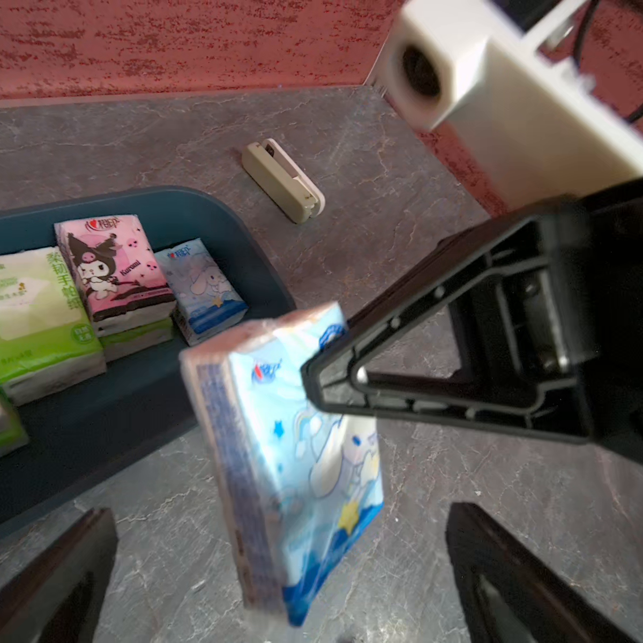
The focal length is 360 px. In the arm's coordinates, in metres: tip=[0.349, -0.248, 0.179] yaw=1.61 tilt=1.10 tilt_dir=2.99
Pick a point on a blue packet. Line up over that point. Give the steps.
Blue packet: pixel (298, 476)
Where the gripper would land: (282, 523)
Error right in the image ≈ 0.004 m
Error up in the image ≈ 0.011 m
Image right, in the arm's axes = (cos(yaw), sin(yaw)) = (cos(1.61), sin(1.61)) = (-0.039, 0.999)
Image up, in the arm's axes = (-sin(yaw), cos(yaw)) = (-0.999, -0.039)
Move = error right · image right + error up · image up = 0.004 · (-0.039, 0.999) + 0.011 · (-0.999, -0.039) = (-0.011, 0.004) m
Goal = tip + move = (0.349, -0.248) + (-0.011, 0.004) = (0.338, -0.244) m
Distance to move = √((-0.011)² + 0.004²) = 0.012 m
Lined up to begin with (within 0.02 m)? 0.012 < 0.02, so yes
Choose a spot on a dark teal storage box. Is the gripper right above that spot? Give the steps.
Dark teal storage box: pixel (95, 427)
Where the gripper would land: (282, 523)
Error right in the image ≈ -0.070 m
Error up in the image ≈ 0.068 m
Image right, in the arm's axes = (cos(yaw), sin(yaw)) = (cos(1.61), sin(1.61)) = (-0.039, 0.999)
Image up, in the arm's axes = (-sin(yaw), cos(yaw)) = (-0.999, -0.039)
Move = error right · image right + error up · image up = -0.070 · (-0.039, 0.999) + 0.068 · (-0.999, -0.039) = (-0.065, -0.073) m
Goal = tip + move = (0.349, -0.248) + (-0.065, -0.073) = (0.284, -0.321) m
Distance to move = √((-0.065)² + (-0.073)²) = 0.098 m
Lined up (within 0.02 m)? 0.098 ≥ 0.02, so no
